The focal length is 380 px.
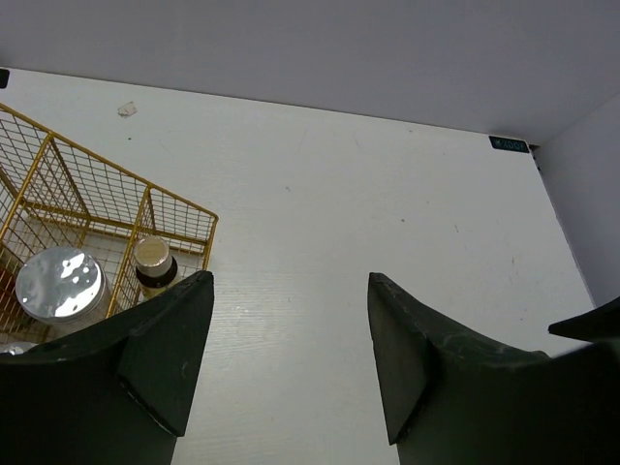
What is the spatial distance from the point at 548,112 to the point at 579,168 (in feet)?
0.470

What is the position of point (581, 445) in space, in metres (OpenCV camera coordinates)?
(0.029, 0.021, 0.039)

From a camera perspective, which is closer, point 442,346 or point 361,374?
point 442,346

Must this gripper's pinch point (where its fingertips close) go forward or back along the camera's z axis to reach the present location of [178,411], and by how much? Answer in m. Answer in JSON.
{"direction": "back", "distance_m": 0.039}

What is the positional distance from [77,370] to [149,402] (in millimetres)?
33

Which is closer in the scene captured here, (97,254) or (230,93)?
(97,254)

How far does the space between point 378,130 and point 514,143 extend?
0.353 m

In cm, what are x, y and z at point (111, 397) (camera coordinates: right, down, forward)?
(-3.7, 3.1, 7.3)

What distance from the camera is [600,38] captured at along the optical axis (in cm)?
60.5

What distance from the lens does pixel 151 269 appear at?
0.315 m

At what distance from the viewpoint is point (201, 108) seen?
60.9 centimetres

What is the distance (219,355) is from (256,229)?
0.183 m

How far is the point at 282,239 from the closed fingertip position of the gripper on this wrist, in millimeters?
416

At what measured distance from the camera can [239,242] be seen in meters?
0.542

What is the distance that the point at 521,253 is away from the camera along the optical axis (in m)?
0.715

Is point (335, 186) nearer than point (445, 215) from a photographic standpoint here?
Yes

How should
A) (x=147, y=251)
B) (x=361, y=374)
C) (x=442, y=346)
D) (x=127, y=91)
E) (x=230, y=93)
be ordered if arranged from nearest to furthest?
1. (x=442, y=346)
2. (x=147, y=251)
3. (x=361, y=374)
4. (x=127, y=91)
5. (x=230, y=93)

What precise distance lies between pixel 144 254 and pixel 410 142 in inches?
22.64

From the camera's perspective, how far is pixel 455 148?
0.769m

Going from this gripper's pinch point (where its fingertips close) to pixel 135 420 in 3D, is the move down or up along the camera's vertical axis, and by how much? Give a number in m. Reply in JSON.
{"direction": "down", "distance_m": 0.024}

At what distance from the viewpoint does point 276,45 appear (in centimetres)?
55.0

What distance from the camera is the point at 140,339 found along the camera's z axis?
85 mm

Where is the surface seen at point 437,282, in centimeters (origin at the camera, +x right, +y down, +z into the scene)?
(22.2, 7.6, 62.6)

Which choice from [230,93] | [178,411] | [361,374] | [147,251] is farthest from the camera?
[230,93]

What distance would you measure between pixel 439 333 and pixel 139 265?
28.0cm

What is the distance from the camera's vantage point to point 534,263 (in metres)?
0.716

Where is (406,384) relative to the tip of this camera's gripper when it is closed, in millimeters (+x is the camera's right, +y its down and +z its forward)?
(30, 19, -59)
